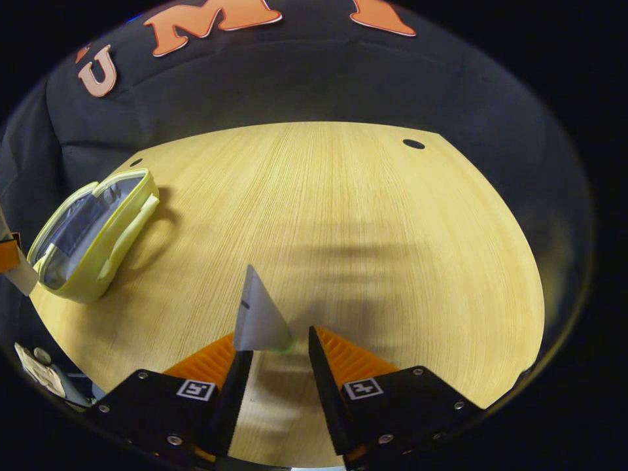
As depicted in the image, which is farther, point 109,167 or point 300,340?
point 109,167

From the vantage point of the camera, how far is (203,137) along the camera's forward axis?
52.9cm

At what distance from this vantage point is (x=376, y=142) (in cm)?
43.7

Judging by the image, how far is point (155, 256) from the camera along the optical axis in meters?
0.230

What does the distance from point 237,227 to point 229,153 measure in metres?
0.273

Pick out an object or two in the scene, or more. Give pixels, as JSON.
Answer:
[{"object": "small tube", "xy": [256, 314]}]

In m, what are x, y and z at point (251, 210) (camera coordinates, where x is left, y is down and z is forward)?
(0.086, -0.040, 0.284)

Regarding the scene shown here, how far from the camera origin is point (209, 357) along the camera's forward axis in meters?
0.089

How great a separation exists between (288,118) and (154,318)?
0.621 meters

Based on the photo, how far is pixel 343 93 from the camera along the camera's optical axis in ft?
1.464

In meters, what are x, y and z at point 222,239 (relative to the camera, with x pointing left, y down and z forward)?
(0.115, 0.006, 0.248)

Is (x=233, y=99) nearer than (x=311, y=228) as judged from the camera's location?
No

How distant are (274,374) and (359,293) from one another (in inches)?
4.60

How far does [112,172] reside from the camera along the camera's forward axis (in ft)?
1.860

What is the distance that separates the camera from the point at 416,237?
0.245 meters

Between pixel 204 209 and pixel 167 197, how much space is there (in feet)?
0.369

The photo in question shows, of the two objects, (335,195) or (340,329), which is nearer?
(340,329)

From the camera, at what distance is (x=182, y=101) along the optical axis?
419mm
